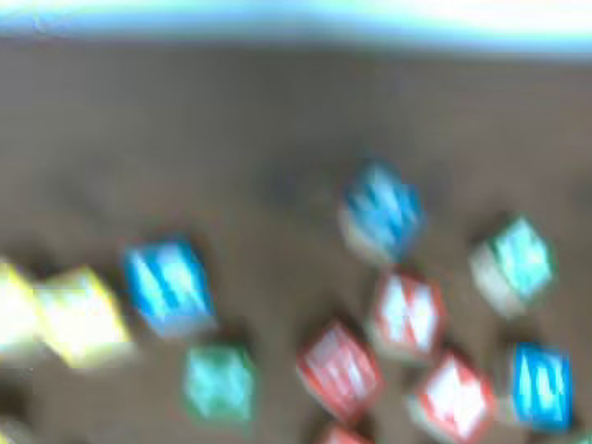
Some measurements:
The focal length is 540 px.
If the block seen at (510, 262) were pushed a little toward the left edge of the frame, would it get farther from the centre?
No
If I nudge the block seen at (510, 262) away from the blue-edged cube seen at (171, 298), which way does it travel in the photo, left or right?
Right
